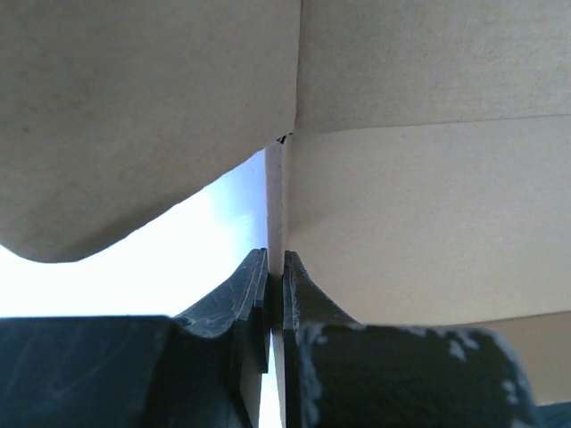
(1) In terms of distance from the camera, by what margin does the paper box at (419, 205) exceed the point at (530, 66) (centimeters)?
Solution: 4.2 cm
(2) How much further from the camera does the point at (523, 112) appear to be than the point at (356, 70) (centimeters)?
Solution: 2.4 cm
(3) Tell me the distance from the viewpoint to the point at (343, 205). [centimeters]
Solution: 17.5 cm
